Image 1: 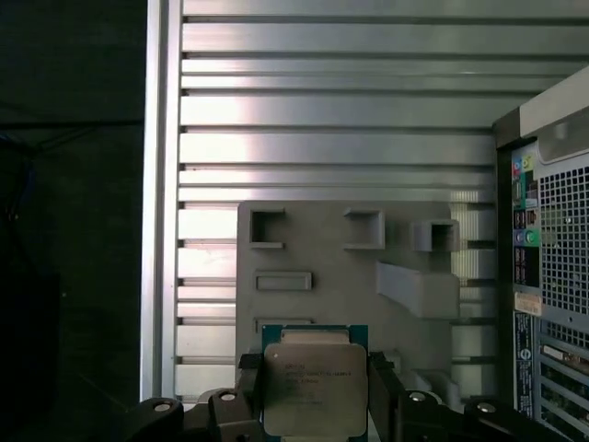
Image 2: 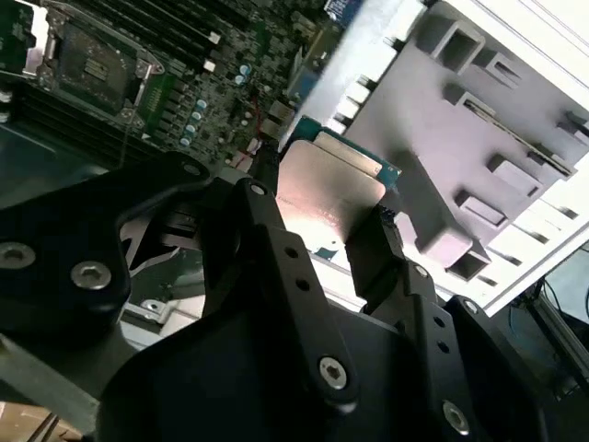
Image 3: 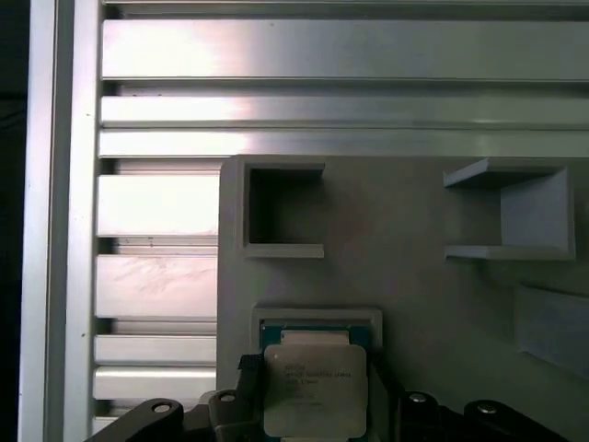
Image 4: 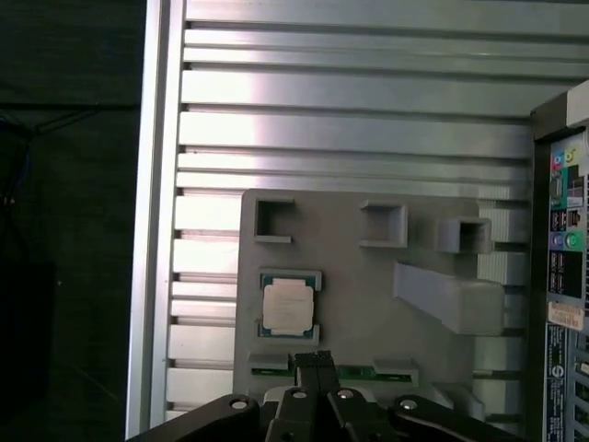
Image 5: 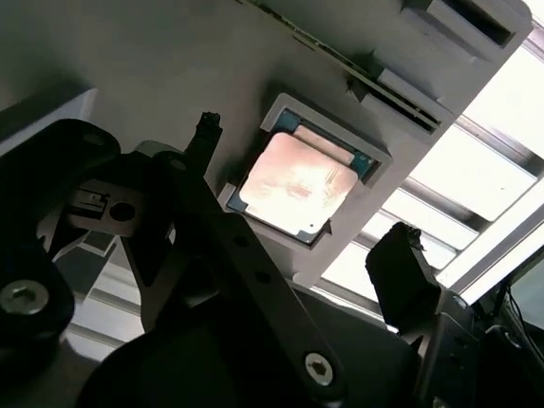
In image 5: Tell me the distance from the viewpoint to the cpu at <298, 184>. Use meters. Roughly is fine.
Somewhere near 0.17 m.
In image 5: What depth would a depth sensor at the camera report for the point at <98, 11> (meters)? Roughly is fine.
I'd estimate 0.15 m.
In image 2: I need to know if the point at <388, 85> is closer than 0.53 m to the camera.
Yes.
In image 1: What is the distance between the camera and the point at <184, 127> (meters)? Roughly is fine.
The camera is 0.39 m from the point at <184, 127>.
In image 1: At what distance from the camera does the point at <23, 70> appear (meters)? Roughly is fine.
Somewhere near 1.25 m.
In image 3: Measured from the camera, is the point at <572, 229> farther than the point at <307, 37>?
No.
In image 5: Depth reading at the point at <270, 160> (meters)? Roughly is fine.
The camera is 0.16 m from the point at <270, 160>.
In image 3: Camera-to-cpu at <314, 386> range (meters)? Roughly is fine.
It's 0.15 m away.
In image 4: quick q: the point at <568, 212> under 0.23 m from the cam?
No.
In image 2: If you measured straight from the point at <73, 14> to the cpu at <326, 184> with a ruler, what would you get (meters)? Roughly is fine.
I get 0.28 m.
